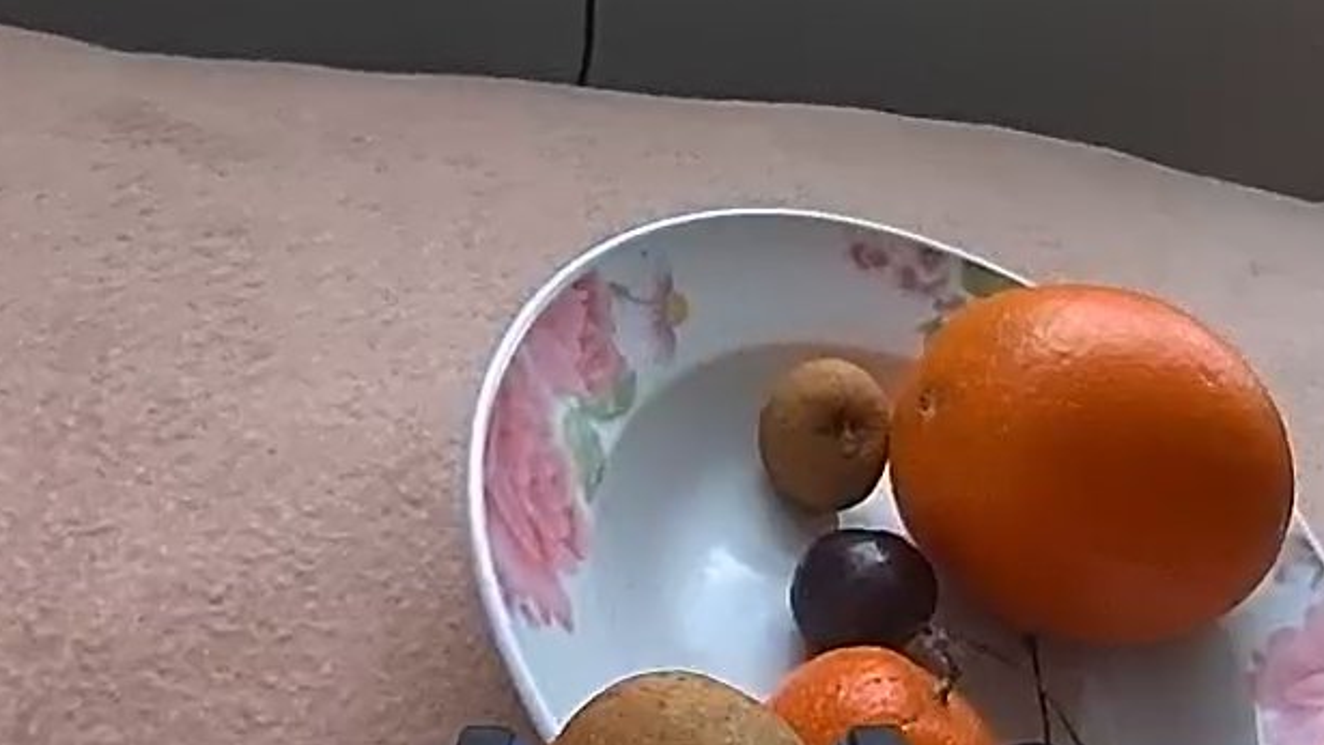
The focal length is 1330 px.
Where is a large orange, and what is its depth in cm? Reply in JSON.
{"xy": [1086, 457], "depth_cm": 20.7}
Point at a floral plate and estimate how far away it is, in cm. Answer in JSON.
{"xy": [629, 535], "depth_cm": 21.7}
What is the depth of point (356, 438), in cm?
22.7
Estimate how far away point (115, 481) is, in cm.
20.2
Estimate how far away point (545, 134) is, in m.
0.315
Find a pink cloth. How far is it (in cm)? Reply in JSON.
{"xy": [33, 388], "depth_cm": 20.9}
